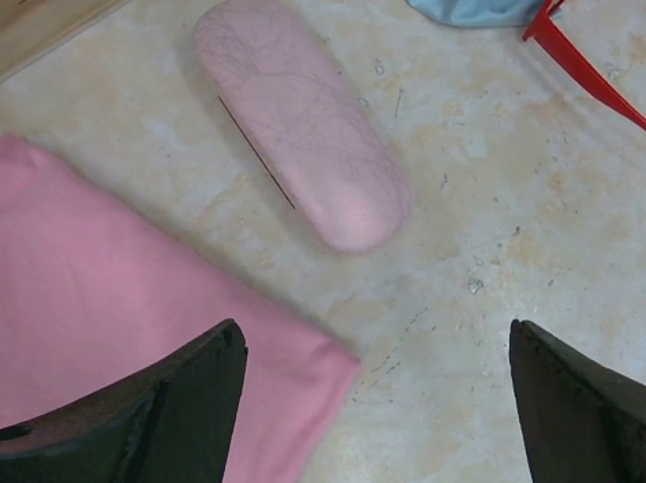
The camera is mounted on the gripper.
**Question:** What's the minimum gripper opening that fits around the pink case at (295,109) (inches)? Digits only.
**Answer:** 2.4

**Question:** how long the pink case at (295,109) in real life
(in inches) Digits only.
**Answer:** 6.2

**Question:** What's the 3D distance the pink case at (295,109) to the pink cloth at (62,294) (inches)? Digits only.
**Answer:** 5.9

